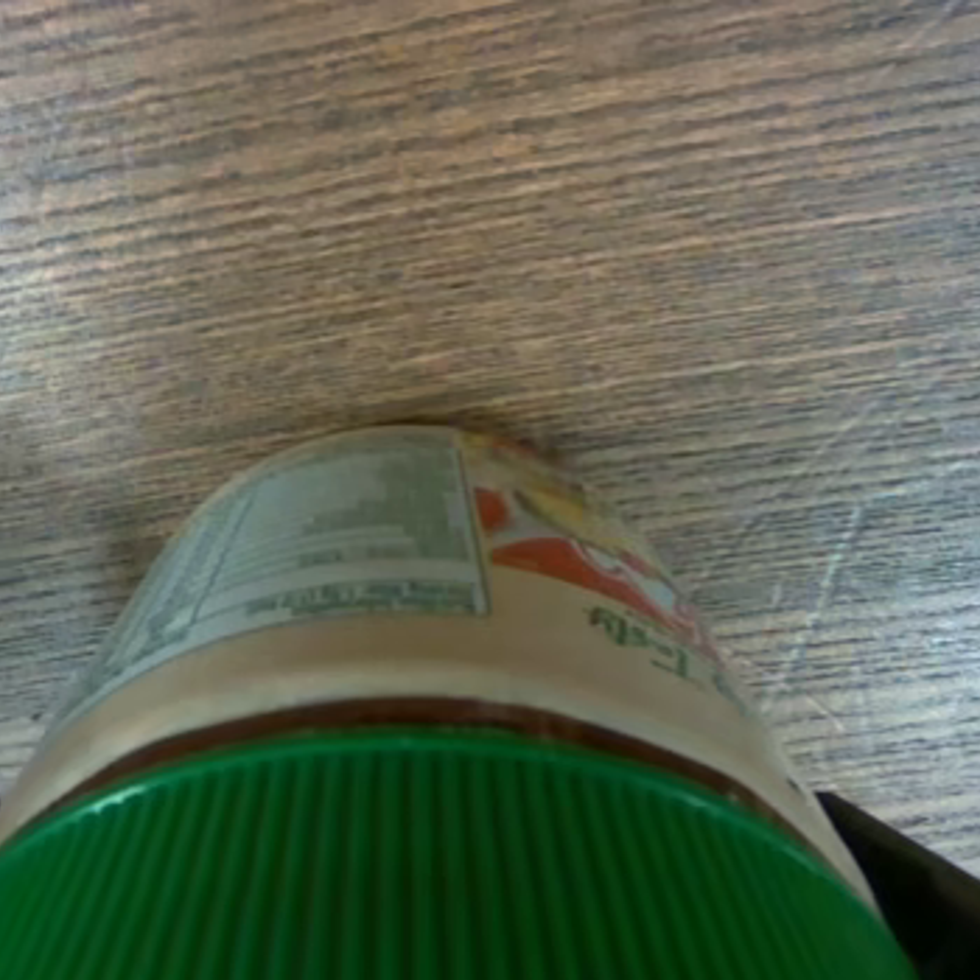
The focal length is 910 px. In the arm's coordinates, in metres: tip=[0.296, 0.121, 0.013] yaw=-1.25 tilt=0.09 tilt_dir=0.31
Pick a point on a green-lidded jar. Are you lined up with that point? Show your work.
Green-lidded jar: pixel (407, 785)
Going straight down, the gripper lands at: (393, 705)
Gap right in the image ≈ 0.001 m
Gap up in the image ≈ 0.030 m (measured in the arm's xy plane; from this camera angle, the point appears below the landing spot)
Image right, in the arm's axes = (cos(yaw), sin(yaw)) = (cos(-1.25), sin(-1.25)) = (0.315, -0.949)
Image up, in the arm's axes = (-sin(yaw), cos(yaw)) = (0.949, 0.315)
Move = gap right × image right + gap up × image up = 0.001 × (0.315, -0.949) + 0.030 × (0.949, 0.315) = (0.029, 0.009) m
Goal = tip + move = (0.296, 0.121) + (0.029, 0.009) = (0.325, 0.130) m
Length of the move = √(0.029² + 0.009²) = 0.030 m
Lined up (within 0.02 m)? 0.030 ≥ 0.02, so no
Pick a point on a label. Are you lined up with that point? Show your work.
Label: pixel (337, 536)
Going straight down, the gripper lands at: (393, 705)
Gap right in the image ≈ -0.005 m
Gap up in the image ≈ 0.035 m
Image right, in the arm's axes = (cos(yaw), sin(yaw)) = (cos(-1.25), sin(-1.25)) = (0.315, -0.949)
Image up, in the arm's axes = (-sin(yaw), cos(yaw)) = (0.949, 0.315)
Move = gap right × image right + gap up × image up = -0.005 × (0.315, -0.949) + 0.035 × (0.949, 0.315) = (0.032, 0.016) m
Goal = tip + move = (0.296, 0.121) + (0.032, 0.016) = (0.328, 0.137) m
Length of the move = √(0.032² + 0.016²) = 0.036 m
Lined up (within 0.02 m)? 0.036 ≥ 0.02, so no
